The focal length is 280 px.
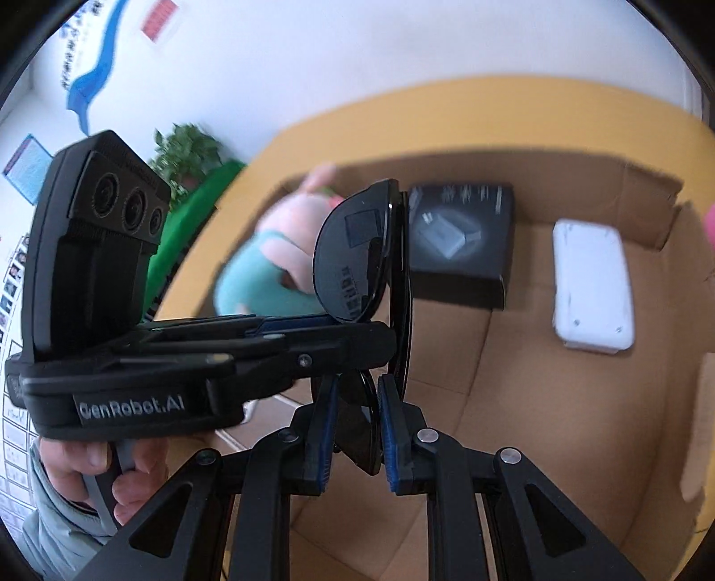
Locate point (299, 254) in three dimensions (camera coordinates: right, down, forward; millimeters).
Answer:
(-47, -44, 211)

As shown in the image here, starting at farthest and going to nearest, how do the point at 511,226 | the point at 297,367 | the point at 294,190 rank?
the point at 294,190, the point at 511,226, the point at 297,367

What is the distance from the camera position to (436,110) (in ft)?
1.306

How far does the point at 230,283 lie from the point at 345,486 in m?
0.186

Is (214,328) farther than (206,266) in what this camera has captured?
No

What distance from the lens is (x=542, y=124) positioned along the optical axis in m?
0.267

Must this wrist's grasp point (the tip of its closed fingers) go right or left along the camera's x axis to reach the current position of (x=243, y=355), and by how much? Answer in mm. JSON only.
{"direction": "left", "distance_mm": 37}

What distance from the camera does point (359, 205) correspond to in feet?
0.349

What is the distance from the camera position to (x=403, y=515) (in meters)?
0.153

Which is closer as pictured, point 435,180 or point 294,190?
point 435,180

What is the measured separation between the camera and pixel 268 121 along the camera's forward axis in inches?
30.53

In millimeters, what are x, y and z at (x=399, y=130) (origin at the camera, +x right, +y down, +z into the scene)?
(71, -318, 409)

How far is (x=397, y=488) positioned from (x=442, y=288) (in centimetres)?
15.7

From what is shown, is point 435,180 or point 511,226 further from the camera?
point 435,180

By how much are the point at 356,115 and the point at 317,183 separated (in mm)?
457

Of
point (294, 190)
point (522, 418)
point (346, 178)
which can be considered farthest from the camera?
point (294, 190)

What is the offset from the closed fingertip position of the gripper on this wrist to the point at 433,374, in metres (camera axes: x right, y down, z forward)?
(0.054, 0.011, 0.066)

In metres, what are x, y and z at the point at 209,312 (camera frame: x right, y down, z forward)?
(-0.160, 0.002, 0.266)

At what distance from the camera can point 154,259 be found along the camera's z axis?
878 millimetres

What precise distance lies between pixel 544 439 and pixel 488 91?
57.8 centimetres

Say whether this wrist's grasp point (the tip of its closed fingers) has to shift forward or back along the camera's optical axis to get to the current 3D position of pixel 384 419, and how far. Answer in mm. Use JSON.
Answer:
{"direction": "back", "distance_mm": 41}

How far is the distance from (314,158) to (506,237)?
46.4 centimetres

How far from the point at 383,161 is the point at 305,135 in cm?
53.8

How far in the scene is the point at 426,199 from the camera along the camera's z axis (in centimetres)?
21.8

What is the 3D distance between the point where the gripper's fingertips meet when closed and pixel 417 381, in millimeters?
84

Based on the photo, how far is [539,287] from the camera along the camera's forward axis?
0.595 feet

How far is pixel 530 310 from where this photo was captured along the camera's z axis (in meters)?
0.178
